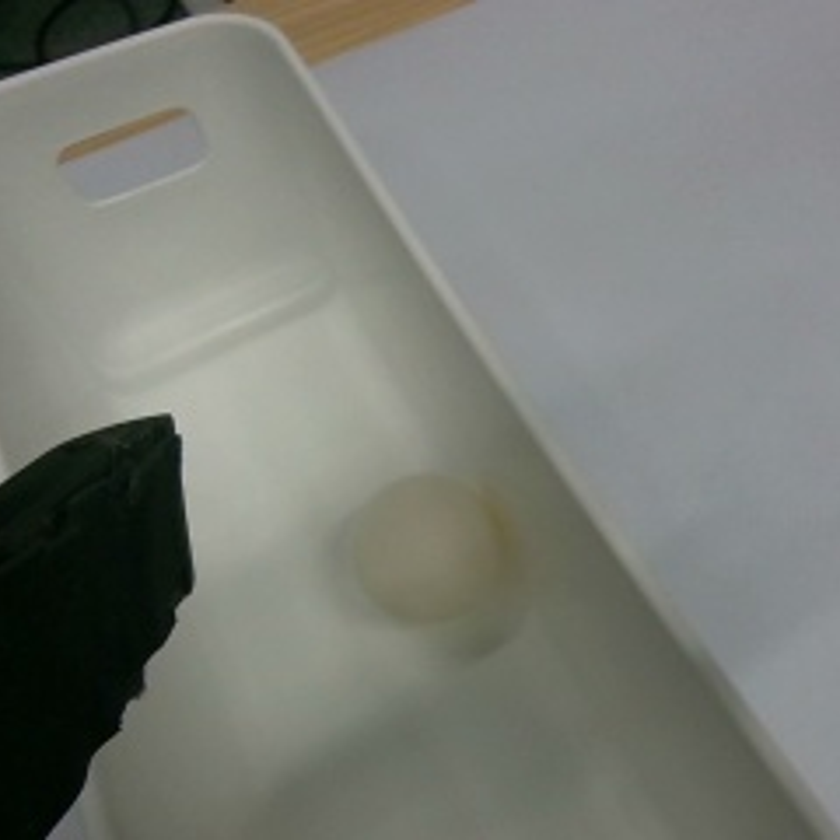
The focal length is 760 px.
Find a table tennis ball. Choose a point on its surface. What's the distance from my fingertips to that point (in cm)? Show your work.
Where the fingertips would meet: at (554, 470), depth: about 11.4 cm
Table tennis ball: at (432, 551), depth: about 22.9 cm
Forward = object depth - fingertip depth = 22.9 - 11.4 = 11.5 cm
Right of the fingertips: about -2.7 cm
Down from the fingertips: about 3.2 cm
Distance = sqrt(forward^2 + right^2 + down^2) = sqrt(11.5^2 + (-2.7)^2 + 3.2^2) = 12.2 cm
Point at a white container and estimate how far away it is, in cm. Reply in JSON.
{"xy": [225, 295], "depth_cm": 27.1}
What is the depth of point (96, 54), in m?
0.20
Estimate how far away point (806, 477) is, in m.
0.24
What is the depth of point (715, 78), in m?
0.33
